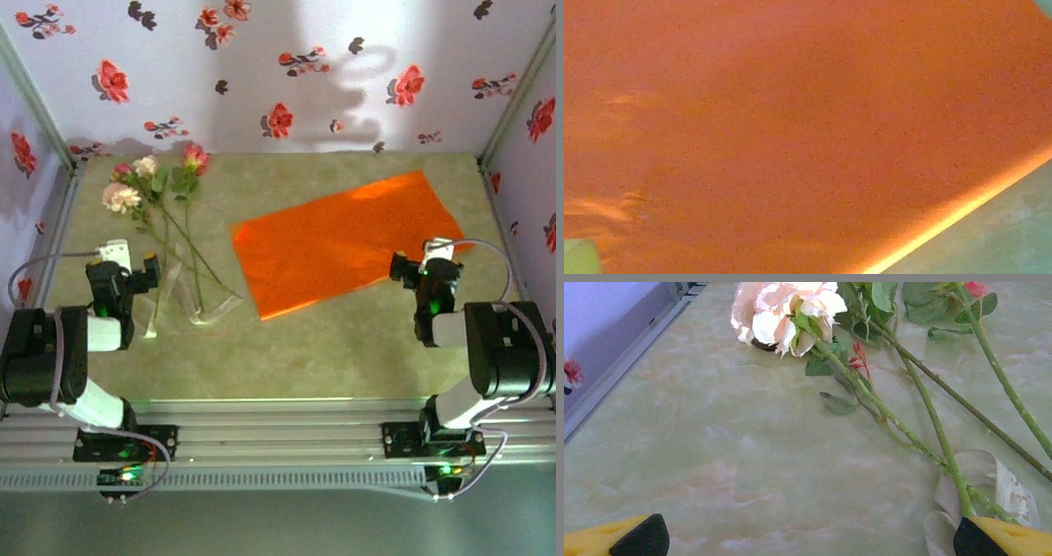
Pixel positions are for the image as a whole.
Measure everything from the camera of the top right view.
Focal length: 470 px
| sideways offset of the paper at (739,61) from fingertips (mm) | left by 43 |
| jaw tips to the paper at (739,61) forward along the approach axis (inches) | 5.3 |
